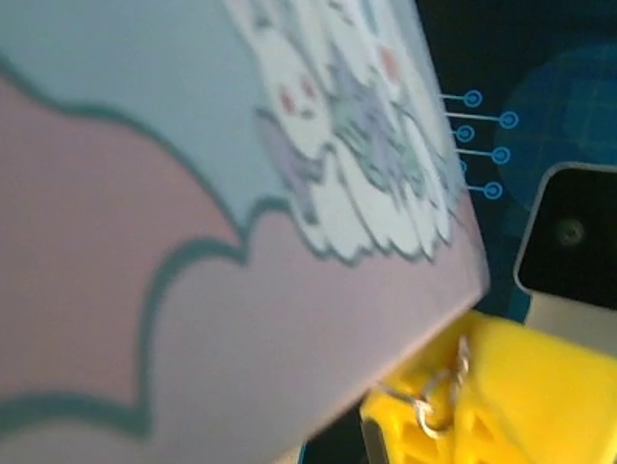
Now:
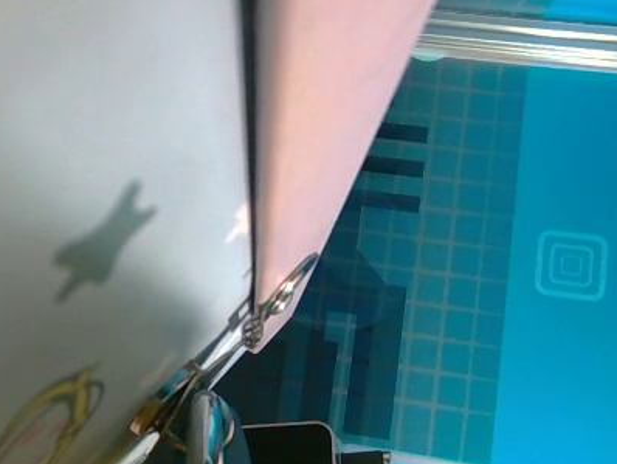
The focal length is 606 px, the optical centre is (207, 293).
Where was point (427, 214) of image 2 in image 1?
out of view
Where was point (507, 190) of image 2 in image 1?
out of view
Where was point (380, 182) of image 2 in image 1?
out of view
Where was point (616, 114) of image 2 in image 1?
out of view
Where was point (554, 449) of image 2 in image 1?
out of view
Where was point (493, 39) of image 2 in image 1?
out of view
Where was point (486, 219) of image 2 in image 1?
out of view
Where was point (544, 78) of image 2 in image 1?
out of view
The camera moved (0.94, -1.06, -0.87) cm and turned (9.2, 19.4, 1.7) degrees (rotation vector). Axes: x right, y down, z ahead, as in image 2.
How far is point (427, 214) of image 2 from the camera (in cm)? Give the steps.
In image 1: out of view, so can't triangulate
Depth by eye ≈ 70.6 cm
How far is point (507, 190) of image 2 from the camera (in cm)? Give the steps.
In image 1: out of view, so can't triangulate
Depth by eye ≈ 70.1 cm
